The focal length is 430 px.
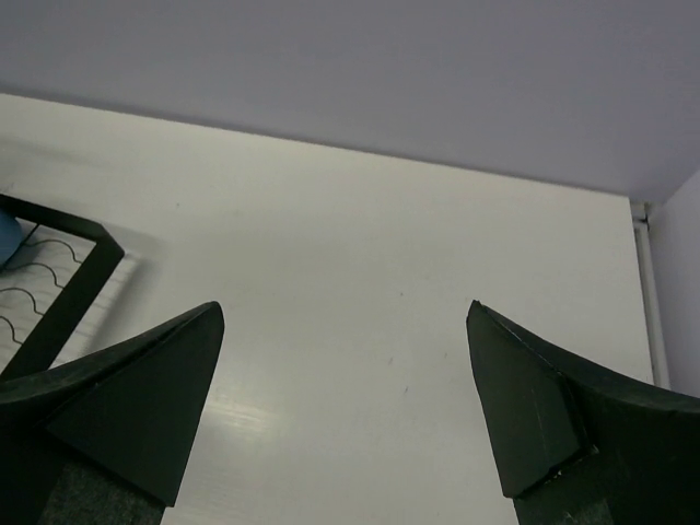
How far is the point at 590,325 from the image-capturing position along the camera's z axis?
1.650ft

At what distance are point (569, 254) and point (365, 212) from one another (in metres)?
0.27

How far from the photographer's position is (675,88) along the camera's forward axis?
1.502 ft

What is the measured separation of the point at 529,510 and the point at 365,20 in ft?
1.61

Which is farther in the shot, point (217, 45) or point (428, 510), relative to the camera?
point (217, 45)

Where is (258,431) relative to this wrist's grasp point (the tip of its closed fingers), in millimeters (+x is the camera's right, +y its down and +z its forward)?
(-97, 157, 289)

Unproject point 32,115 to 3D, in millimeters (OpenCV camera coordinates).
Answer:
(-506, -225, 660)

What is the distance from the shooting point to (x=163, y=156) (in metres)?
0.62

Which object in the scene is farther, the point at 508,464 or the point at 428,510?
the point at 428,510

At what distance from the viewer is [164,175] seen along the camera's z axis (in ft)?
1.98

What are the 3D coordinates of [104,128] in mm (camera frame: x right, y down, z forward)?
(-386, -200, 647)

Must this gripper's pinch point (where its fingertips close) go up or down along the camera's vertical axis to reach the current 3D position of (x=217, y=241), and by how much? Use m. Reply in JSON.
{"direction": "up", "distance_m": 0.043}

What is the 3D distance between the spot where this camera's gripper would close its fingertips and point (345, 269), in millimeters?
384

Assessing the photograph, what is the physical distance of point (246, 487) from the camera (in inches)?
16.27

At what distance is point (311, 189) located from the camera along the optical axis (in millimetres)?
595

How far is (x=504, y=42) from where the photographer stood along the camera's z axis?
0.46 m

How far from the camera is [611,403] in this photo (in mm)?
68

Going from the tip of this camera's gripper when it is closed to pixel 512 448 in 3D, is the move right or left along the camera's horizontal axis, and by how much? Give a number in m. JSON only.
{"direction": "right", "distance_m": 0.044}

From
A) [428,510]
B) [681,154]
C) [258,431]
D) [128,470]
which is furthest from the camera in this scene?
[681,154]

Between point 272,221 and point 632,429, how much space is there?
0.54m

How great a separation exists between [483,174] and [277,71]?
0.32 metres

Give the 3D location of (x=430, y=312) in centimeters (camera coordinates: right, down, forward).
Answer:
(8.4, 6.1, 50.8)

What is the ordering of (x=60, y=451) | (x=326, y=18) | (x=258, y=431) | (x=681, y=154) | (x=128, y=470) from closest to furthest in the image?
(x=60, y=451), (x=128, y=470), (x=258, y=431), (x=326, y=18), (x=681, y=154)

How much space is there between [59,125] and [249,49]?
1.138ft

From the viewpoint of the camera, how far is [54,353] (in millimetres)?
442

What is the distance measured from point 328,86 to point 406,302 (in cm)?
29.3

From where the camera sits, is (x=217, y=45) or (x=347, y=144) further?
(x=347, y=144)
